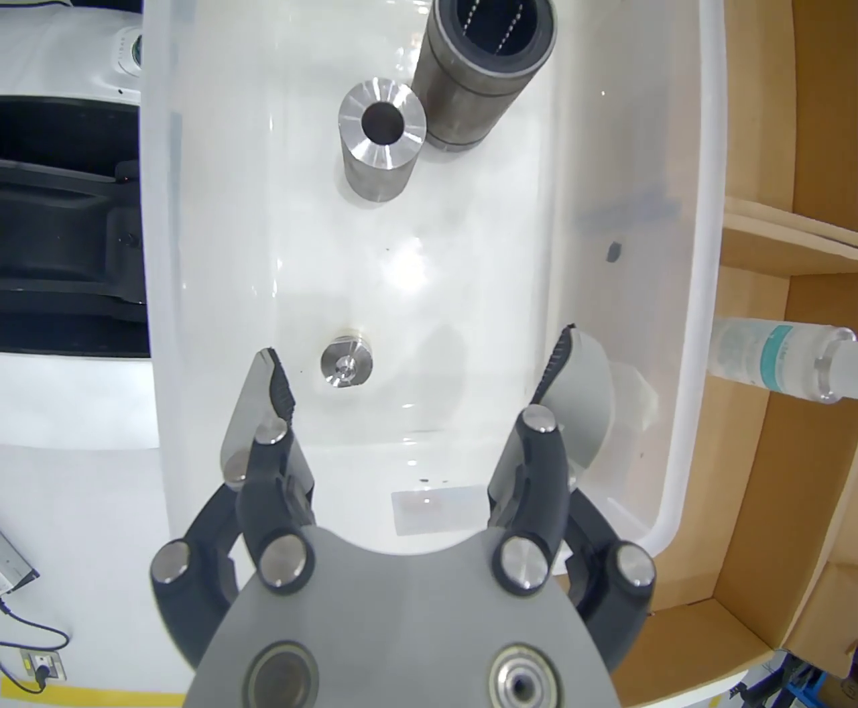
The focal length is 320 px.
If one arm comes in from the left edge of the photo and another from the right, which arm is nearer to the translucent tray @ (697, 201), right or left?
right
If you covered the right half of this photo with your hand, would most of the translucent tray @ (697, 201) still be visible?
no
